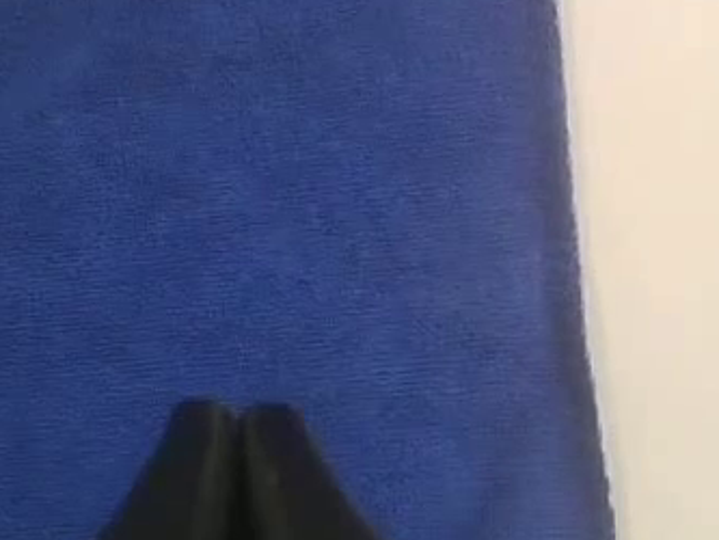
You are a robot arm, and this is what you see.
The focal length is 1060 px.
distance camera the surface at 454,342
21.8 cm.
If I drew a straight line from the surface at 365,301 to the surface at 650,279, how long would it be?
5.6 cm.
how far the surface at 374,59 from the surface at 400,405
7.1 cm.
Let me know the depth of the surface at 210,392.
21.9 cm.
